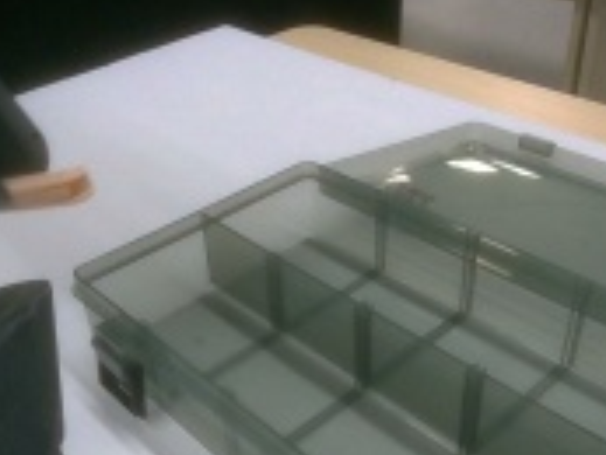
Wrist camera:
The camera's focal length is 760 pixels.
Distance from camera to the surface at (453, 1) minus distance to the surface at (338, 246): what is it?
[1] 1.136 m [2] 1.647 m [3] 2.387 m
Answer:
3
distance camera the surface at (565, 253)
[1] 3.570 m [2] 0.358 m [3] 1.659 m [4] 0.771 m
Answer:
2
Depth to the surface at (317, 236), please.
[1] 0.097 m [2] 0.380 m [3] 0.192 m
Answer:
2
